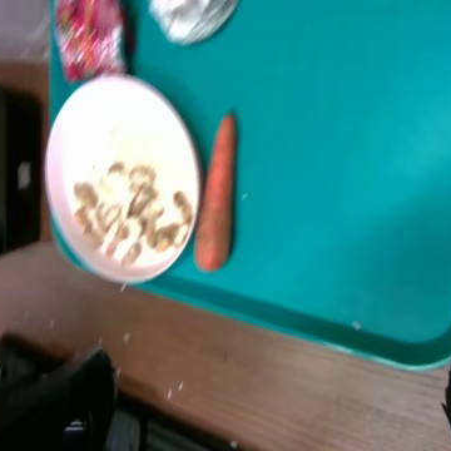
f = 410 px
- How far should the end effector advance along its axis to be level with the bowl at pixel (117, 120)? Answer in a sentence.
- Looking down the gripper's axis, the fingertips are behind the bowl by 0.307 m.
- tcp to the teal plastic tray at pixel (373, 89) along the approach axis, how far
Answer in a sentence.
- Along the gripper's pointing direction, the teal plastic tray lies ahead of the fingertips by 0.230 m.
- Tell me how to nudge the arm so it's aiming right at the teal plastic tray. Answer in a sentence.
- To center the teal plastic tray on the tool axis, the gripper moves 0.065 m right and 0.038 m up.
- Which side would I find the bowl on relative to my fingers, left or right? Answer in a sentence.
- To center on the bowl, the arm must translate left.
